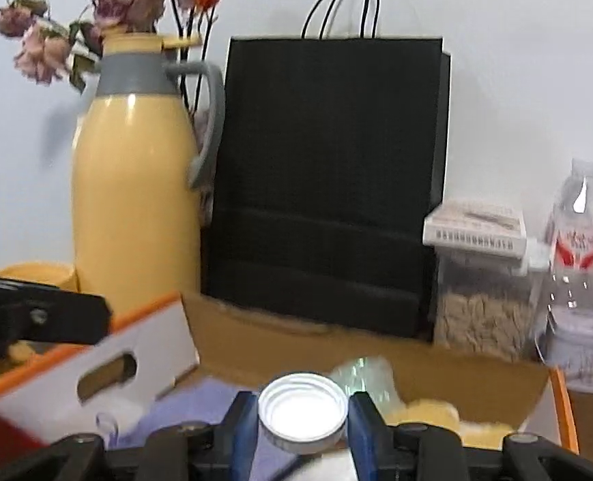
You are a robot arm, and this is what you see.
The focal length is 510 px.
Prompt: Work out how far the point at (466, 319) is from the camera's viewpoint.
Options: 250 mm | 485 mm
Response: 485 mm

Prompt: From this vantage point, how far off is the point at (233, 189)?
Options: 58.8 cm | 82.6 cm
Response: 58.8 cm

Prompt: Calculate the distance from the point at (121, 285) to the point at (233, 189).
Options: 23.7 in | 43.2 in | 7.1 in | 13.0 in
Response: 7.1 in

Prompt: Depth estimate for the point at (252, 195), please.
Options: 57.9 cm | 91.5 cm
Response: 57.9 cm

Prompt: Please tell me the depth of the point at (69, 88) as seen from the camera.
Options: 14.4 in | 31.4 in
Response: 31.4 in

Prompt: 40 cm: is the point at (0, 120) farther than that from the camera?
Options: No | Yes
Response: Yes

